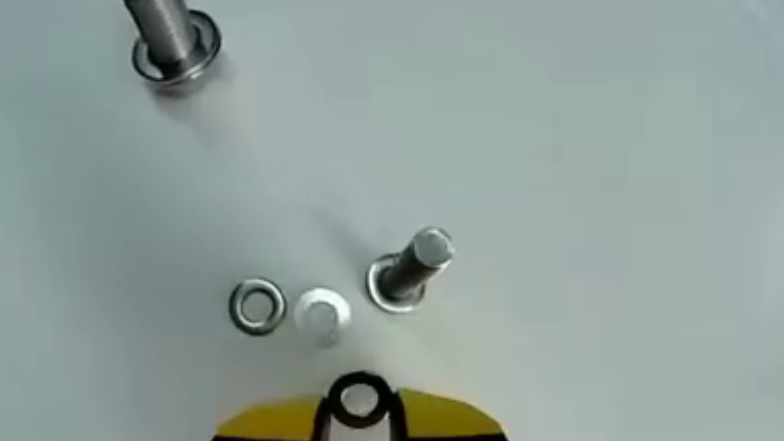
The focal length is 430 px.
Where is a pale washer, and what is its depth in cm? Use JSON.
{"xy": [321, 313], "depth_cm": 14.5}
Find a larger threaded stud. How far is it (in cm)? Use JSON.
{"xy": [160, 15], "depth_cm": 13.1}
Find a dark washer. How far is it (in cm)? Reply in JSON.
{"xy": [358, 401], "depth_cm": 13.3}
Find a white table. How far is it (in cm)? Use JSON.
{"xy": [560, 43], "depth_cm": 18.3}
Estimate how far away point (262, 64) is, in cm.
17.5
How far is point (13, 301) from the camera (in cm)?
14.2
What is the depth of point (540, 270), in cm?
15.0
